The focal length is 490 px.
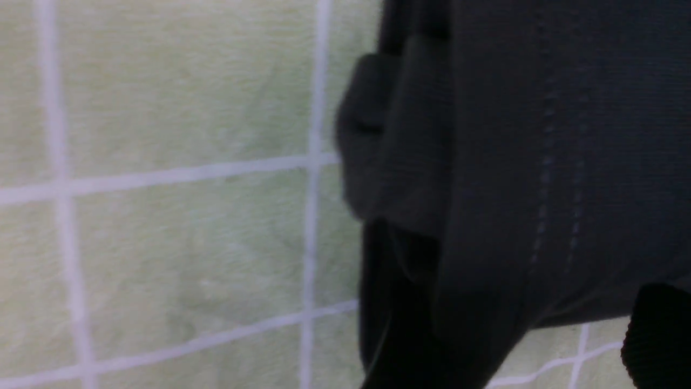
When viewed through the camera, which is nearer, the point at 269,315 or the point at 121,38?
the point at 121,38

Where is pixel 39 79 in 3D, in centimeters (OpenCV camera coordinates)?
(-5.5, -2.2, 8.8)

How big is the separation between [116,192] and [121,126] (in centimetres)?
1.4

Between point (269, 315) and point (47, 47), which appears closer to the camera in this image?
point (47, 47)

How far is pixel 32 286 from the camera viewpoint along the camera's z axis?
100 mm

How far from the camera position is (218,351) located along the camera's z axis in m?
0.122

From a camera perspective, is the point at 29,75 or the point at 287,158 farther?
the point at 287,158

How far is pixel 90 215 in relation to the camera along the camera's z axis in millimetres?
99

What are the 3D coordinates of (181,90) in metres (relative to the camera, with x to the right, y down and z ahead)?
(-0.033, -0.022, 0.097)

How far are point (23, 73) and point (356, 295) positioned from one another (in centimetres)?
8.9

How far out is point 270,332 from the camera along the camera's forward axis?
0.125 metres

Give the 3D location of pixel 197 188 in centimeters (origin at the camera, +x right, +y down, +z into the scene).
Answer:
(-3.2, -0.3, 10.5)

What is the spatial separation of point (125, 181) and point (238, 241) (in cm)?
2.8

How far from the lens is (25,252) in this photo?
0.097m

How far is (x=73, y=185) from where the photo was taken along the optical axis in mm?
96

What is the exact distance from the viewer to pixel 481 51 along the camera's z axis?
0.336ft

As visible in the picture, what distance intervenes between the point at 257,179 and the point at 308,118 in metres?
0.018

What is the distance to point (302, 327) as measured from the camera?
0.128 metres

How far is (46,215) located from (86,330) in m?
0.028

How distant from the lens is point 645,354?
108 mm

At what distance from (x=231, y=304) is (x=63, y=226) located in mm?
40
